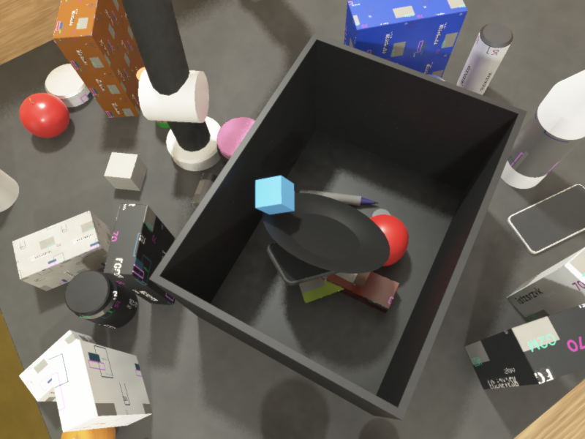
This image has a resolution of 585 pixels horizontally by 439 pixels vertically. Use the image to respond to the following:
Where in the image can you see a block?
[126,171]

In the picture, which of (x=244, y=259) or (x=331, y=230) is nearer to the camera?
(x=331, y=230)

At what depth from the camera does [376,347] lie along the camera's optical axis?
2.147 ft

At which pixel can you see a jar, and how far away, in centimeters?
[100, 299], 59.6 centimeters

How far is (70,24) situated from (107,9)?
82 millimetres

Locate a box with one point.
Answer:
(139, 252)

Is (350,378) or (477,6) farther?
(477,6)

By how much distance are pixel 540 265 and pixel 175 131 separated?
2.050 ft

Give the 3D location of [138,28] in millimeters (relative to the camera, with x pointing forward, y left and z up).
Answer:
(552, 194, 240)

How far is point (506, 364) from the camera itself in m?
0.534

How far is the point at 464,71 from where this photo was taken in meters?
0.789

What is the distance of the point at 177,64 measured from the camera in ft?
1.982

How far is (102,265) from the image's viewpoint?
72.0 cm

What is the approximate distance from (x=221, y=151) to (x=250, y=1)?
445 millimetres

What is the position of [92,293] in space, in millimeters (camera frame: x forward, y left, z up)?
(600, 274, -101)

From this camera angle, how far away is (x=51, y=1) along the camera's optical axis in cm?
87.2

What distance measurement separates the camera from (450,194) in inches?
29.38

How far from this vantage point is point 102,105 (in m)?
0.810

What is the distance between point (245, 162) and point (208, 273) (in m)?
0.171

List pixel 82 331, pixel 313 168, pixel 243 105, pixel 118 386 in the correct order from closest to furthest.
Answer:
pixel 118 386 < pixel 82 331 < pixel 313 168 < pixel 243 105
